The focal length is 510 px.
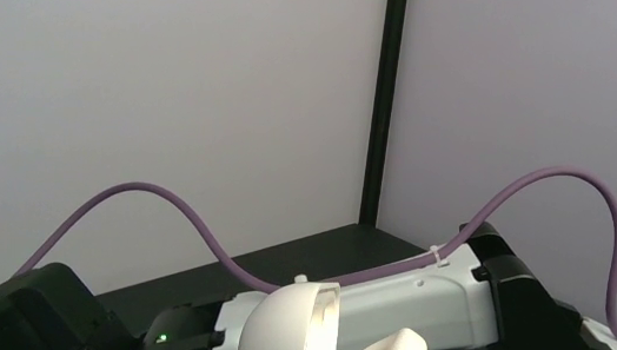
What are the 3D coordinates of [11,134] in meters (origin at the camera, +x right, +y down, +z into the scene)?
(-0.348, -0.048, 0.656)

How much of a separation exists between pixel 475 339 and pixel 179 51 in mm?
603

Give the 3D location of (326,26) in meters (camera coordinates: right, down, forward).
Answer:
(0.035, -0.269, 0.930)

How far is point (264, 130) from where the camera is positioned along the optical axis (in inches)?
35.53

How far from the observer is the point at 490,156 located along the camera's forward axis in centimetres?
90.9

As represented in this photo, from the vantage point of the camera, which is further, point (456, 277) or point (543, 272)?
point (543, 272)

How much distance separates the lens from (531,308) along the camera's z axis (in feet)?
0.95

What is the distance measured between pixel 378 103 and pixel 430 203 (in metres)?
0.24

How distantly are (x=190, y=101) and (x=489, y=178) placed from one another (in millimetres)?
536

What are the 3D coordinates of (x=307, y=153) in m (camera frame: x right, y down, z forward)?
(0.002, -0.041, 0.987)

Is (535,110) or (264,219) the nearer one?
(535,110)

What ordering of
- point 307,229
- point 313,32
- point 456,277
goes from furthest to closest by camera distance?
point 307,229, point 313,32, point 456,277

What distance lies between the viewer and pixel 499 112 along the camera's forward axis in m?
0.89

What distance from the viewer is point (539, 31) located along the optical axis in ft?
2.66

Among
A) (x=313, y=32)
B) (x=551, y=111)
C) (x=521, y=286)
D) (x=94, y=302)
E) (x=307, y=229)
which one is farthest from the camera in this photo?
(x=307, y=229)

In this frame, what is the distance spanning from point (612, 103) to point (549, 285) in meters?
0.33

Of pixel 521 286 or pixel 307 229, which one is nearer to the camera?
pixel 521 286

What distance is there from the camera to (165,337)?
1.113 feet

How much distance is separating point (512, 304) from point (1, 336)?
0.29 meters

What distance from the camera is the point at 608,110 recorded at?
0.75 m

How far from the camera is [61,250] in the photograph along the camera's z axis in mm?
732

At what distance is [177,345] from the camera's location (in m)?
0.32

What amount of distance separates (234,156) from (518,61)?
511 millimetres
